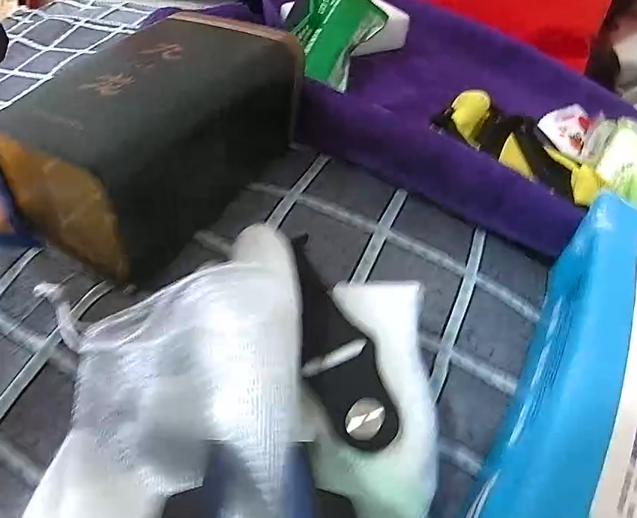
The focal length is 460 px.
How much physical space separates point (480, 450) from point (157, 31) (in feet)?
0.72

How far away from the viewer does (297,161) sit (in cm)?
22.6

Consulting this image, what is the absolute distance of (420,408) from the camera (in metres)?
0.13

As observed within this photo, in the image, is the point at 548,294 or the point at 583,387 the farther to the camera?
the point at 548,294

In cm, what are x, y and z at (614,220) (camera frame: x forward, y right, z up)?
(15.2, 11.4, 2.0)

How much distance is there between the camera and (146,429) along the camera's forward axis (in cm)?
12.4

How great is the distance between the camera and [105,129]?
13.3 cm

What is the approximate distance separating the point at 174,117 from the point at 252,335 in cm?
7.7

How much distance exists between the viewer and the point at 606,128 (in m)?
0.23

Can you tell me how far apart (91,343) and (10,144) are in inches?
3.12

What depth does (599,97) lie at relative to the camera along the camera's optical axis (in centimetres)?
30.6

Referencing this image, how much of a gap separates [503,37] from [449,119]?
6.93 inches

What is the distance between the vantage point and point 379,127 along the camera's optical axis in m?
0.21

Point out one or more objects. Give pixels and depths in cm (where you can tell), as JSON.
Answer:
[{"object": "blue wipes pack", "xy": [617, 413], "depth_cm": 10.0}, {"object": "metal snap", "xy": [365, 419], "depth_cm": 12.8}, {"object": "white see-through bag", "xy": [174, 368]}]

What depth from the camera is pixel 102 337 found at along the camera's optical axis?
147 millimetres

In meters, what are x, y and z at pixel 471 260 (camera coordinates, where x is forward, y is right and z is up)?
(0.201, 0.069, 0.001)

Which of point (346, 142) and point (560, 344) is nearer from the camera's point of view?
point (560, 344)

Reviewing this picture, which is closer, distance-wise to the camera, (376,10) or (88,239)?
(88,239)
